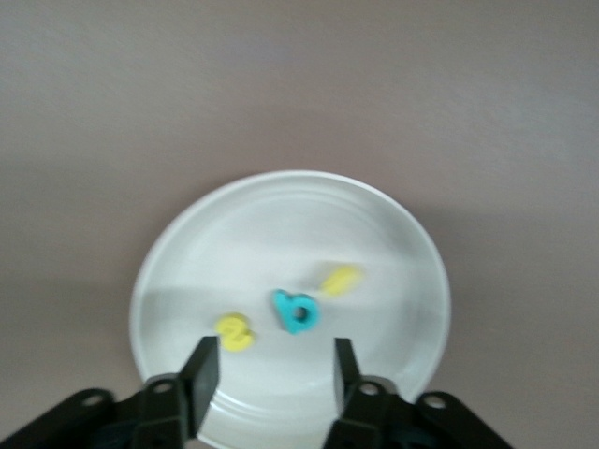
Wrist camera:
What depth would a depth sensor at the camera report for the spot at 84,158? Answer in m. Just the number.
0.216
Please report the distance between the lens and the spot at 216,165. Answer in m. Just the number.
0.226
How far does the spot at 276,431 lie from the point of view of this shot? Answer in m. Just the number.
0.259
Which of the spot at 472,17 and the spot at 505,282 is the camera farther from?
spot at 505,282
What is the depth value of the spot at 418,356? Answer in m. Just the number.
0.250
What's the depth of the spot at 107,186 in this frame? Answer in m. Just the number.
0.221
